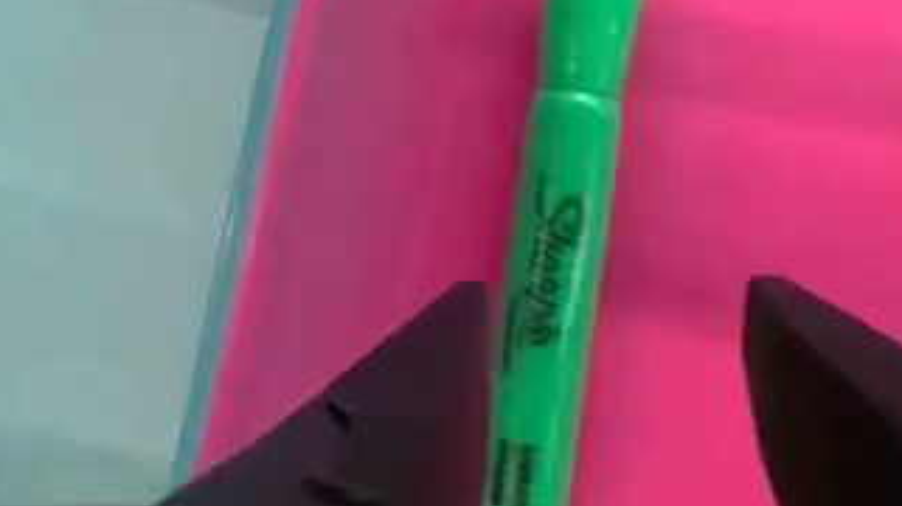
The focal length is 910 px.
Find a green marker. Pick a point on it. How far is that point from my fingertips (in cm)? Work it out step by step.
Where the fingertips would meet: at (627, 317), depth ≈ 10.9 cm
Green marker: at (549, 276), depth ≈ 15.4 cm
Forward = object depth − fingertip depth = 15.4 − 10.9 = 4.5 cm
Right of the fingertips ≈ -0.9 cm
Down from the fingertips ≈ 0.1 cm
Total distance = √(forward² + right² + down²) = √(4.5² + (-0.9)² + 0.1²) = 4.6 cm
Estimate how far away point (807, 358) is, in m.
0.084
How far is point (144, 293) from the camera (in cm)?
17.7
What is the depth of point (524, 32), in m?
0.172
